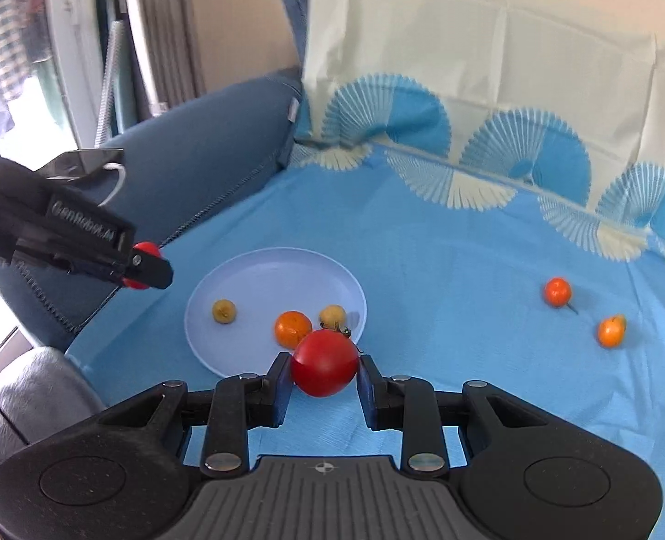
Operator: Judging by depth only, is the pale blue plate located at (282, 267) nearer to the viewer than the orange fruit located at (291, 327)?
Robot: No
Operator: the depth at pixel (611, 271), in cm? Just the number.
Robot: 40.9
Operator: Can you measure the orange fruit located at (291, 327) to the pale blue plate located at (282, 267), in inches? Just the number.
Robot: 4.3
